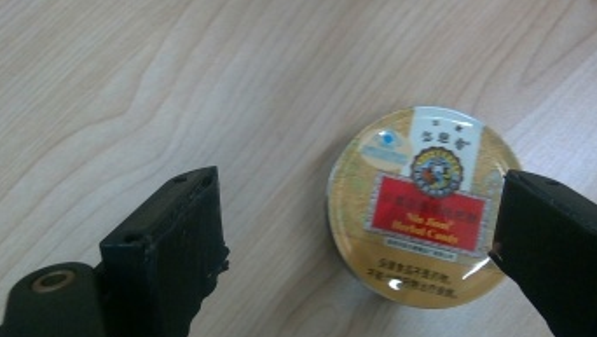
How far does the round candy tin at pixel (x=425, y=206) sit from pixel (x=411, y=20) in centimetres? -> Roughly 8.5 cm.
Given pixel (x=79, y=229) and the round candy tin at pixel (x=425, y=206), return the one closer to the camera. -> The round candy tin at pixel (x=425, y=206) is nearer the lens.
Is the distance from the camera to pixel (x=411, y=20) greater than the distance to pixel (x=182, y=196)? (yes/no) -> Yes
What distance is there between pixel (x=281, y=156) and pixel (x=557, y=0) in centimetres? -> About 13.7 cm, straight-line.
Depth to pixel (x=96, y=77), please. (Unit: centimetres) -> Close to 17.1 cm.
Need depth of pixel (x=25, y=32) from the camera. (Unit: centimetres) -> About 17.7 cm from the camera.
